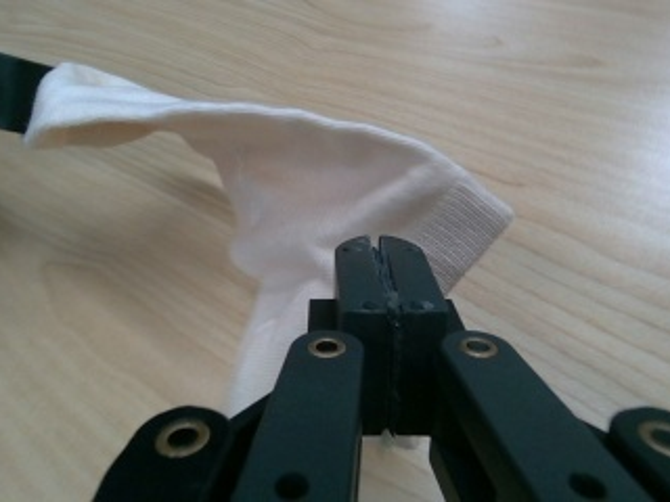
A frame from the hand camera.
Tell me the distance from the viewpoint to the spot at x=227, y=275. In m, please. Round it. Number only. 0.17
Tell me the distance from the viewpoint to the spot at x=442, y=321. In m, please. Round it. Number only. 0.07
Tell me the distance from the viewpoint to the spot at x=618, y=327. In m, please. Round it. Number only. 0.14
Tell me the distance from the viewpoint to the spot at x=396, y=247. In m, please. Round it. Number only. 0.09
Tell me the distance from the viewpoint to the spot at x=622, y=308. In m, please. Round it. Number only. 0.14
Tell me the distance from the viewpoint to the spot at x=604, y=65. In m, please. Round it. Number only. 0.22
